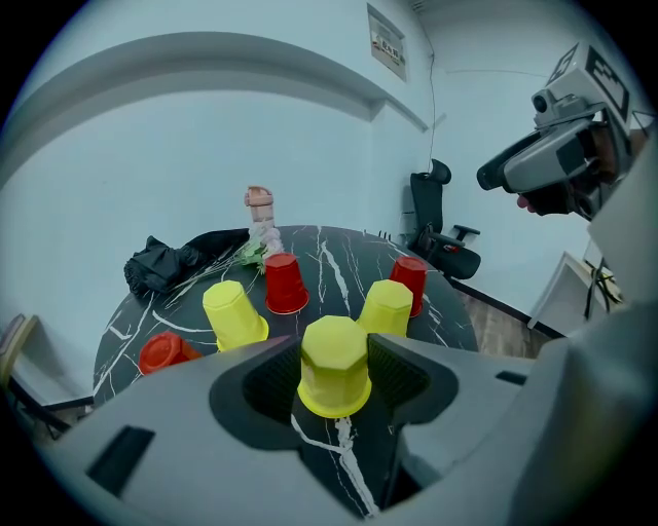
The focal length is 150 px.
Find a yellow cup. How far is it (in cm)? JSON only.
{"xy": [236, 324], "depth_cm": 14.8}
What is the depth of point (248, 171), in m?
0.54
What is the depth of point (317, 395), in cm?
9.8
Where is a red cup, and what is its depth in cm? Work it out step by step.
Position in the image: (286, 291)
Opposite edges: (266, 283), (302, 283)
Size in the image = 302 - 266 = 36 px
Actual size ≈ 5.4 cm
Depth = focal length * actual size / size in the image = 150 * 5.4 / 36 = 22.5 cm
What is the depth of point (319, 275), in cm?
32.4
